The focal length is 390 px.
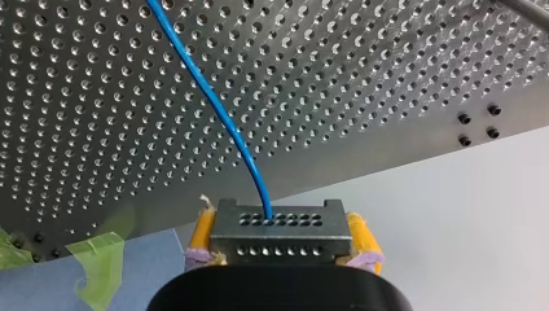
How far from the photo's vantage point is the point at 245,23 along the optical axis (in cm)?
32.3

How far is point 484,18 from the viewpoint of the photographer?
333 millimetres

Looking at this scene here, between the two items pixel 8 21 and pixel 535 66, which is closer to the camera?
pixel 8 21

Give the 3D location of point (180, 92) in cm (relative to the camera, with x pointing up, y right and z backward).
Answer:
(6.8, -8.8, -35.9)

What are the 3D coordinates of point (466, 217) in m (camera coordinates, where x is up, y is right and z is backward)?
(-0.081, 0.306, -0.628)

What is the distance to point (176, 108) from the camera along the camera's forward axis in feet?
1.21

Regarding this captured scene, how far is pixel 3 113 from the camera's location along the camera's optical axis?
36.1cm

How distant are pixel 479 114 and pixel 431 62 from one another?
0.09 metres

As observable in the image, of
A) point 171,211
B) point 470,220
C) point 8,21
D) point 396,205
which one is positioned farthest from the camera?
point 470,220

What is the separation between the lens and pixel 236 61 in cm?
34.3

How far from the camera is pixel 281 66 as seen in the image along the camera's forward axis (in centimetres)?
34.9

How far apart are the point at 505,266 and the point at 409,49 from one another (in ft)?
1.87

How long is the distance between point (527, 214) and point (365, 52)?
1.541 ft

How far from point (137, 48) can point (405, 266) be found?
57.2 centimetres

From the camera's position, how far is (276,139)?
15.77 inches

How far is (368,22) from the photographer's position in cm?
32.9

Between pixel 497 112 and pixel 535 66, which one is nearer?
pixel 535 66
